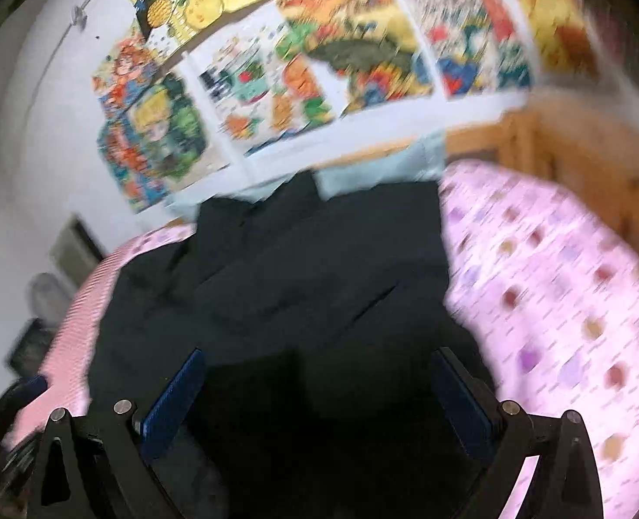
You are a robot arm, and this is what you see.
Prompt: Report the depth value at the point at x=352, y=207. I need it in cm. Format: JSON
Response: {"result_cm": 31.1}

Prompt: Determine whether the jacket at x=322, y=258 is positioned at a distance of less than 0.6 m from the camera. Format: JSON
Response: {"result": true}

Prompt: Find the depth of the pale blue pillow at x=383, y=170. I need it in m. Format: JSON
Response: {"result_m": 0.507}

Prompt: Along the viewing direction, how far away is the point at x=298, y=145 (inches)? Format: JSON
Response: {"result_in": 25.2}

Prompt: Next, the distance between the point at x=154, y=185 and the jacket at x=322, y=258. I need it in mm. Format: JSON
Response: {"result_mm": 804}

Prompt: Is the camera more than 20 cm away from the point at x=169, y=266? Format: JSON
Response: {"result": true}

